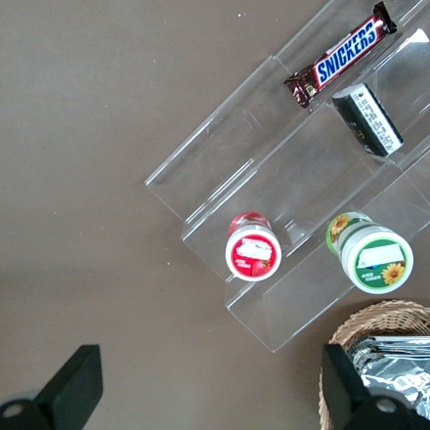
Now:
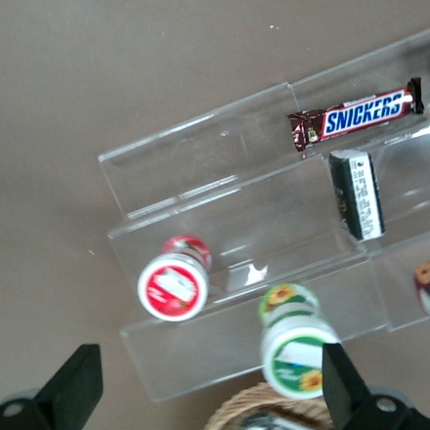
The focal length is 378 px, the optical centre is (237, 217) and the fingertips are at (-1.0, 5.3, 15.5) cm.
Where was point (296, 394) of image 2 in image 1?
[384, 289]
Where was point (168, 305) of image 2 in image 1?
[255, 268]
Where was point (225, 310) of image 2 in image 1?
[299, 257]
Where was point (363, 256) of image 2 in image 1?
[393, 168]
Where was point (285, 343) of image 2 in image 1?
[359, 253]
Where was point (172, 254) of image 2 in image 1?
[241, 228]
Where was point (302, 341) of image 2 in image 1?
[371, 246]
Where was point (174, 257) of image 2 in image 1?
[244, 229]
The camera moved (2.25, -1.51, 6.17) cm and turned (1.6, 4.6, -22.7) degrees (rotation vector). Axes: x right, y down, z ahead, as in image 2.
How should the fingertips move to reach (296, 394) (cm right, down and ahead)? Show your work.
In image 1: (384, 289)
Lens distortion: small
With the camera's turn undone = (384, 289) rotated by (-1.6, -4.6, 22.7) degrees = (312, 342)
Parallax in y = 342 - 394 = -52 px
Pixels from centre = 342 - 217 = 125 px
Depth = (focal length × move down - pixels from centre × move ahead) / parallax = (378 × (-1.51) - 125 × 6.17) / (-52) = (-570.78 - 771.25) / (-52) = -1342.03 / (-52) = 25.8 cm
Right of the camera = (x - centre x) × depth / focal length = (296 - 237) × 25.8 / 378 = 4.0 cm
Down from the camera = (y - centre y) × depth / focal length = (394 - 217) × 25.8 / 378 = 12.1 cm
Offset = (right, down, depth) - fingertips = (4.0, 12.1, 25.8) - (-1.0, 5.3, 15.5) = (5.0, 6.8, 10.3) cm
Would closing now pinch that exact spot? no
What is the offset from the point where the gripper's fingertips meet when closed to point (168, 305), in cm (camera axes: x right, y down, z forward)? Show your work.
In image 1: (255, 268)
Lens distortion: small
With the camera's turn undone = (255, 268) rotated by (-1.6, -4.6, 22.7) degrees = (202, 276)
Parallax in x = 202 - 168 = 34 px
Pixels from centre = 202 - 237 = -35 px
Depth = (focal length × move right - pixels from centre × move ahead) / parallax = (378 × 2.25 - (-35) × 6.17) / 34 = (850.5 - (-215.95)) / 34 = 1066.45 / 34 = 31.4 cm
Right of the camera = (x - centre x) × depth / focal length = (168 - 237) × 31.4 / 378 = -5.7 cm
Down from the camera = (y - centre y) × depth / focal length = (305 - 217) × 31.4 / 378 = 7.3 cm
Offset = (right, down, depth) - fingertips = (-5.7, 7.3, 31.4) - (-1.0, 5.3, 15.5) = (-4.7, 2.0, 15.9) cm
Would closing now pinch that exact spot? no
